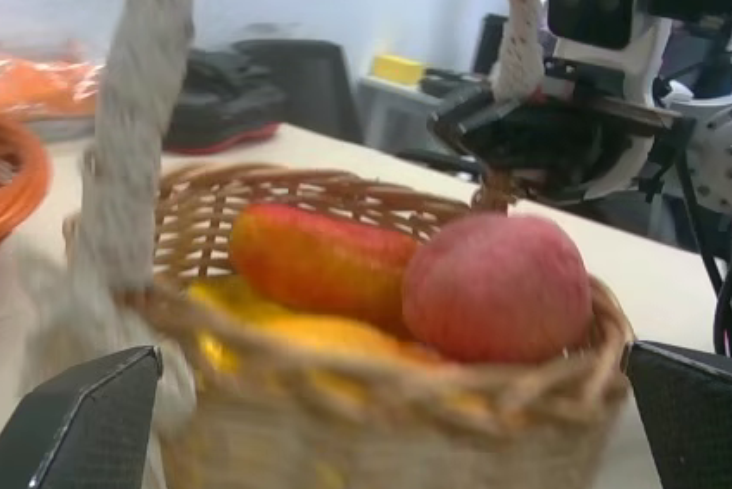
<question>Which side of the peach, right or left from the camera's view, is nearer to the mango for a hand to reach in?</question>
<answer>left</answer>
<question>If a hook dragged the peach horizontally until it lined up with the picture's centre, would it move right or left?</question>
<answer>left</answer>
